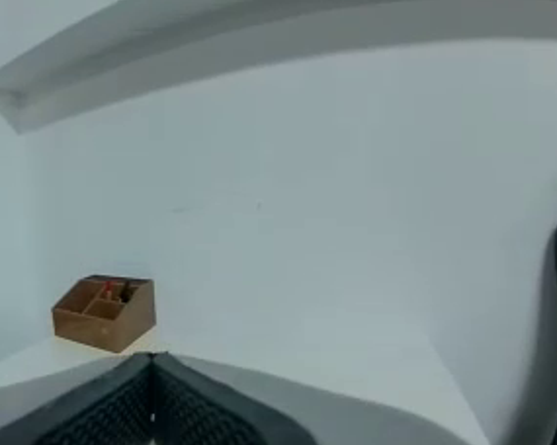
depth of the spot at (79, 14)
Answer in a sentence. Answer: I'd estimate 17.7 inches.
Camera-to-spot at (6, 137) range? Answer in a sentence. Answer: That's 24.6 inches.
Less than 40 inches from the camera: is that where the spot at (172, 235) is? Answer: Yes.
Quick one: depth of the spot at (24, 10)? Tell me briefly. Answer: Around 18.1 inches.
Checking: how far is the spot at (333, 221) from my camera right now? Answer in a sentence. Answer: It's about 23.9 inches away.
